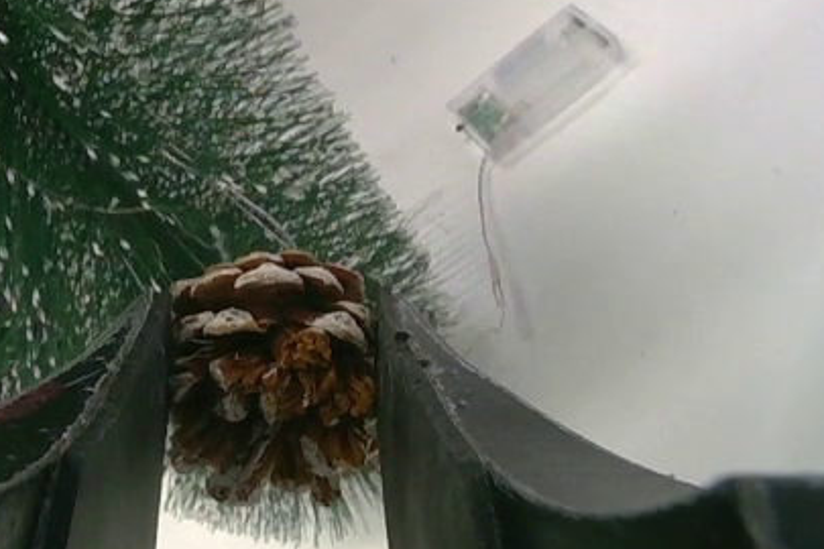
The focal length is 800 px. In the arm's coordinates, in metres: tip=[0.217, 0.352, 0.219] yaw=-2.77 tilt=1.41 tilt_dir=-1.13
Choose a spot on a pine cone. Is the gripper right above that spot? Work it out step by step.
Pine cone: at (273, 371)
Where the gripper would land: (278, 312)
Gap right in the picture ~ 0.006 m
Gap up in the picture ~ -0.016 m
Picture right, in the arm's axes = (cos(yaw), sin(yaw)) = (cos(-2.77), sin(-2.77)) = (-0.932, -0.363)
Picture up, in the arm's axes = (-sin(yaw), cos(yaw)) = (0.363, -0.932)
Move = gap right * picture right + gap up * picture up = 0.006 * (-0.932, -0.363) + (-0.016) * (0.363, -0.932) = (-0.011, 0.013) m
Target = tip + move = (0.217, 0.352) + (-0.011, 0.013) = (0.206, 0.365) m
Distance to move = sqrt((-0.011)**2 + 0.013**2) = 0.017 m
Lined up (within 0.02 m)? 0.017 < 0.02, so yes
